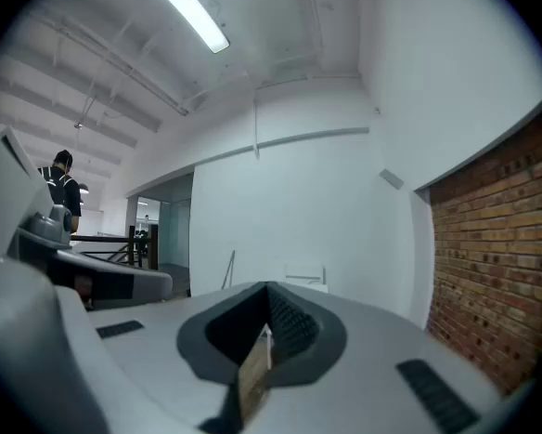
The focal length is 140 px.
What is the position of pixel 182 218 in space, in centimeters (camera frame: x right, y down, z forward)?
(-275.1, 7.9, 393.2)

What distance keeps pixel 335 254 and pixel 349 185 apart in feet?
2.06

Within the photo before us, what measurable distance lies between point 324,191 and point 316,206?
0.510ft

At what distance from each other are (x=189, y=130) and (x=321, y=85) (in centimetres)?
209.6

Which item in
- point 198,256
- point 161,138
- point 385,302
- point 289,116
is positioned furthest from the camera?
point 161,138

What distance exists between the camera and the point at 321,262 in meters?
1.17

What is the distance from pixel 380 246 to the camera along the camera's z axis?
3.363ft

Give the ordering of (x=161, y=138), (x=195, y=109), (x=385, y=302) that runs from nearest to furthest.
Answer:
(x=385, y=302) → (x=195, y=109) → (x=161, y=138)

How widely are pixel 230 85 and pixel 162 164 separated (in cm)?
176.2

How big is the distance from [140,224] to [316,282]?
5337 millimetres

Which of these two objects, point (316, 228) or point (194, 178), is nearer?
point (316, 228)

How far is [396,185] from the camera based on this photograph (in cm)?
99.2

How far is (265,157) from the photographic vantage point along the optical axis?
1456mm

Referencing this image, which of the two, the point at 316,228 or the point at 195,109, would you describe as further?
the point at 195,109

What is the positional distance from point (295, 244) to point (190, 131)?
2.35 meters

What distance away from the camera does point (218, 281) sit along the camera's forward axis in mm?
1488

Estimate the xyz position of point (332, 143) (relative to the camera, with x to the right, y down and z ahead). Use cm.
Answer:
(62.6, -73.3, 124.7)

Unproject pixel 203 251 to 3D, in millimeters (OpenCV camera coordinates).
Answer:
(-818, 425, 1596)

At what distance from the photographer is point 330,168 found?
1232 mm

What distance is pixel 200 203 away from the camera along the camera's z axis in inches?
66.35

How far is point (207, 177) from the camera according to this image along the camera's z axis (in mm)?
1700

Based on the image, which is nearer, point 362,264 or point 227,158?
point 362,264

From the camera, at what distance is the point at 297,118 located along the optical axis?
1.34 m
